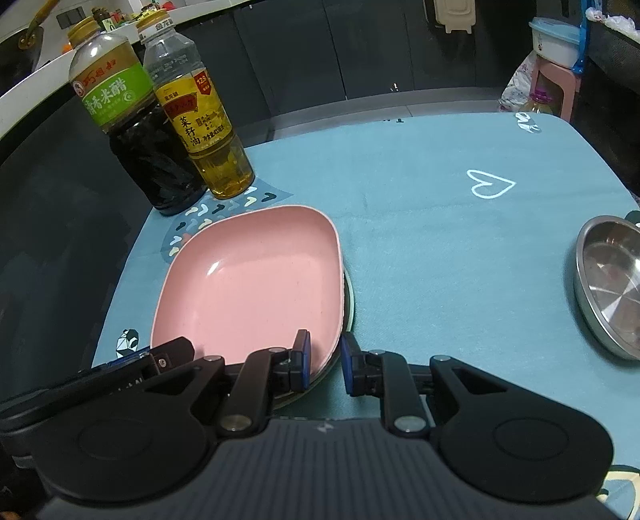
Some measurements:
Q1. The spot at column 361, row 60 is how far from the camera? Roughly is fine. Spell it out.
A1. one hundred seven centimetres

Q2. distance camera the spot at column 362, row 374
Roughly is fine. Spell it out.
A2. nine centimetres

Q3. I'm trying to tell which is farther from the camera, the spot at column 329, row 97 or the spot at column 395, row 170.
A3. the spot at column 329, row 97

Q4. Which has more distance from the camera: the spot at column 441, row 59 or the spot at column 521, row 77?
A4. the spot at column 441, row 59

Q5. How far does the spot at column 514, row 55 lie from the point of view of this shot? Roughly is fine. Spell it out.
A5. ninety-two centimetres

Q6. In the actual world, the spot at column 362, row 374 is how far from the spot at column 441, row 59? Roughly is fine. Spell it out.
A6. one hundred forty-four centimetres

